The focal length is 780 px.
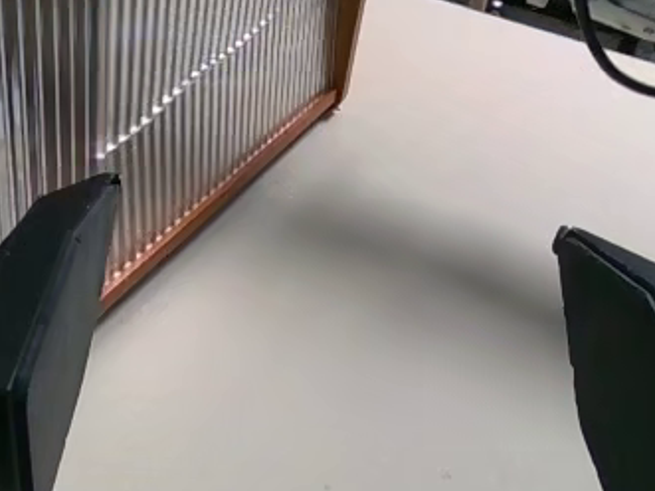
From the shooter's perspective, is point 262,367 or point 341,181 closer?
point 262,367

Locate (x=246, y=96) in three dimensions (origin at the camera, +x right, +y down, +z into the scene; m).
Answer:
(-0.040, -0.073, 0.375)

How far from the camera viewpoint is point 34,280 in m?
0.078

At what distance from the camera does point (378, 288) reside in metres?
0.378

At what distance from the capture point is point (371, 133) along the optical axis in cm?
49.3

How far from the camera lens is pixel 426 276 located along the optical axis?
39.0 centimetres

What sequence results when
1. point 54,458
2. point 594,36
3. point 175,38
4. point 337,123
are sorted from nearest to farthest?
point 54,458
point 175,38
point 594,36
point 337,123

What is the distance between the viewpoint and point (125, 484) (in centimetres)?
27.4

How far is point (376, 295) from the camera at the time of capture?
14.67 inches

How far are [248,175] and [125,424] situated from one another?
0.161 meters

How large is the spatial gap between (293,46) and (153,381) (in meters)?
0.194

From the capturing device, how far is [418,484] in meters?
0.298

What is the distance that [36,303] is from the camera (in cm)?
7.5

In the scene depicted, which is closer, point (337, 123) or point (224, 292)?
point (224, 292)

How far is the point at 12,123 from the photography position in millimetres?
229

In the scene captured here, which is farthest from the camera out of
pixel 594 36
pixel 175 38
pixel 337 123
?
pixel 337 123

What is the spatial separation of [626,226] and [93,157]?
313mm

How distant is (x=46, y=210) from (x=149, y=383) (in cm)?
22.9

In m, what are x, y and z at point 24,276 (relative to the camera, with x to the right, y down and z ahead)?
(-0.031, 0.003, 0.078)

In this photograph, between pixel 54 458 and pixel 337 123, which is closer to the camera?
pixel 54 458

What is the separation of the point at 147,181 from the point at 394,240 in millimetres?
143

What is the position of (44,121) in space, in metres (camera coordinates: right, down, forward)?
(-0.090, -0.039, 0.242)

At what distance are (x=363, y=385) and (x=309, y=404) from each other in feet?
0.084
